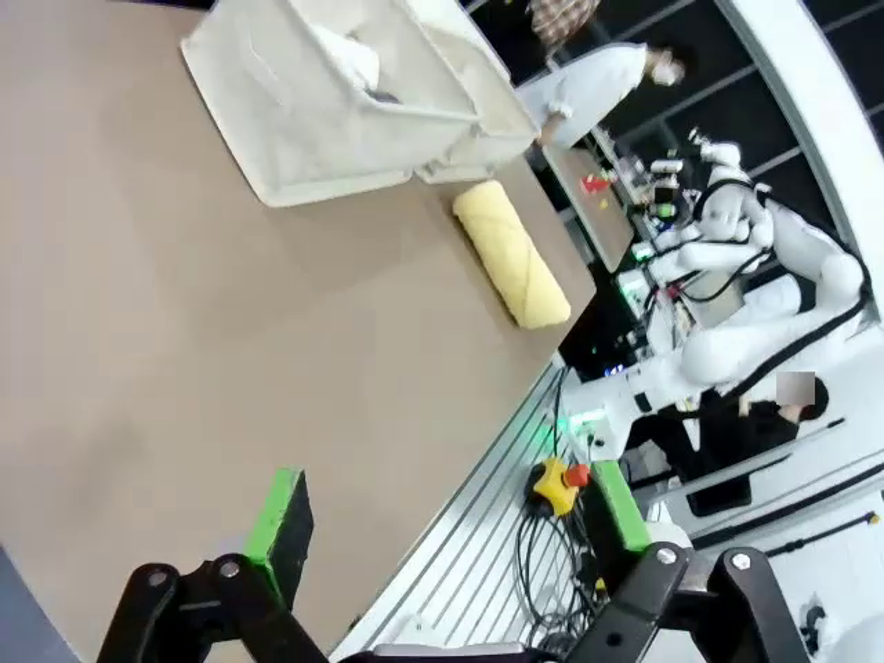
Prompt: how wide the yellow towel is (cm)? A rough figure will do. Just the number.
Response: 8

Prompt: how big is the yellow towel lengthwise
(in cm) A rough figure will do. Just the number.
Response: 22

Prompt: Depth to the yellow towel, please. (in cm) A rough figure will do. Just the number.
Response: 68

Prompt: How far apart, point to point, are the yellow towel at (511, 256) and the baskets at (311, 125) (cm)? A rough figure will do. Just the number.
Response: 37

